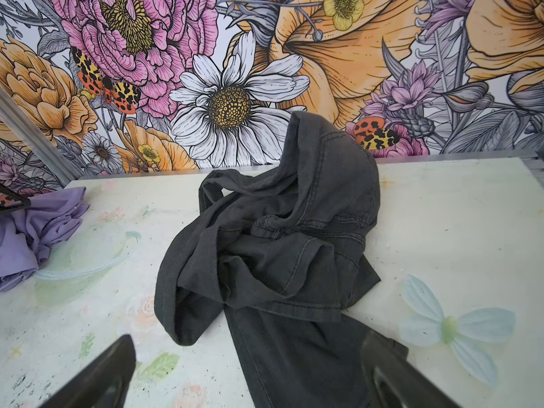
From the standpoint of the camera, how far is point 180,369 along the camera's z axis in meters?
0.28

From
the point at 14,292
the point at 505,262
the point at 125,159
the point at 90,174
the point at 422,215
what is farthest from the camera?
the point at 90,174

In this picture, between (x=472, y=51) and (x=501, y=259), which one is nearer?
(x=501, y=259)

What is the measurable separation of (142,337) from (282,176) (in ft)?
0.99

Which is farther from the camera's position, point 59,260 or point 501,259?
point 59,260

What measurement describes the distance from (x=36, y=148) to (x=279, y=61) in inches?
30.26

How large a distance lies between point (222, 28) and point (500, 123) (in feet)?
1.65

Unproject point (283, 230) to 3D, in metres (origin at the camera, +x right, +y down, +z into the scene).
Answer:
(0.013, 0.035, 0.308)

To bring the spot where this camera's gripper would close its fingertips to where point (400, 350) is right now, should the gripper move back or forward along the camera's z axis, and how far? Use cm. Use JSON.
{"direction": "forward", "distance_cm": 14.7}

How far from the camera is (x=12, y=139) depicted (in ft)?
1.93

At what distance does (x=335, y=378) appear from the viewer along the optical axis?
239 mm

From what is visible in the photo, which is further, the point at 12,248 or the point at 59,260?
the point at 59,260

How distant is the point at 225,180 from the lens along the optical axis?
1.313 feet

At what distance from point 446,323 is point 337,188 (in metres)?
0.19

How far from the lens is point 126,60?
1.507ft

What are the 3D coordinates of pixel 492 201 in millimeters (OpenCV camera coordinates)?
(325, -3, 381)

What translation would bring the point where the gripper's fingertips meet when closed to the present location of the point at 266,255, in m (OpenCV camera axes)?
(0.003, 0.005, 0.190)

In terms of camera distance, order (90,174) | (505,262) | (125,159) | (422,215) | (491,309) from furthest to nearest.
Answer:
(90,174) → (125,159) → (422,215) → (505,262) → (491,309)

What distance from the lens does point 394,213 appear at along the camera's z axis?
0.39 metres

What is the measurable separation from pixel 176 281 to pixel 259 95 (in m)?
0.36

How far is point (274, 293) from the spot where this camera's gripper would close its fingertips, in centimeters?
16.7

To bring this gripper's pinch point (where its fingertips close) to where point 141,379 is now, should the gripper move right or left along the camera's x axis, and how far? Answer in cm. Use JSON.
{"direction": "left", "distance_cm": 16.4}

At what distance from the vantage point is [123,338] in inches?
3.15

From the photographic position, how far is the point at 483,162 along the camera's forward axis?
17.19 inches

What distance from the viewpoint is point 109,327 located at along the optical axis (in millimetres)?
331

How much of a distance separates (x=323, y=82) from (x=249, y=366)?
439 millimetres

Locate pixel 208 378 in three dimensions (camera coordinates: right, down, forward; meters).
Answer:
(-0.080, 0.204, 0.269)
